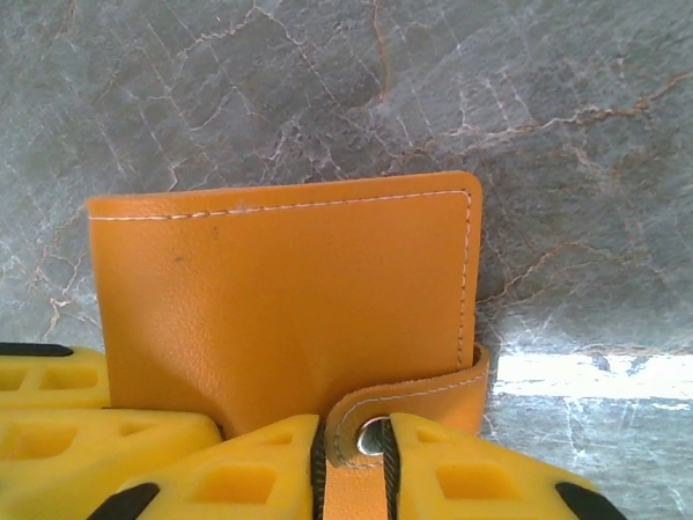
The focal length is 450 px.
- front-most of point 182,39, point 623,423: Point 623,423
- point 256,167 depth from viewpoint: 13.4 centimetres
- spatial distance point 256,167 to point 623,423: 11.8 centimetres
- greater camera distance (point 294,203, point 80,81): Point 80,81
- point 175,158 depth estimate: 14.7 centimetres
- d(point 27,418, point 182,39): 10.6 centimetres
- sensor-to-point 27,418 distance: 7.9 centimetres
